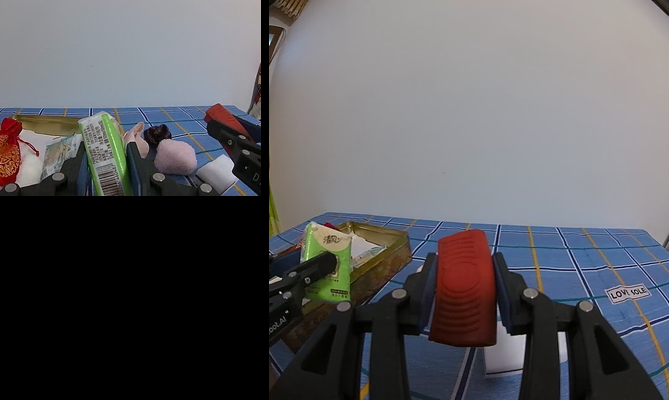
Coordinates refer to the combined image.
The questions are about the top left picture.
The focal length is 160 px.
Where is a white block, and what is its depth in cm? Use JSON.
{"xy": [215, 170], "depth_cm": 21.2}
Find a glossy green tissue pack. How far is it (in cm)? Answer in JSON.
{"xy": [105, 160], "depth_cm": 9.9}
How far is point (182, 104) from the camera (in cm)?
54.5
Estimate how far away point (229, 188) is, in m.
0.176
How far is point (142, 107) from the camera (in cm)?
52.6
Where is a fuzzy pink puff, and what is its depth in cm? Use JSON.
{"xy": [175, 157], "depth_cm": 22.3}
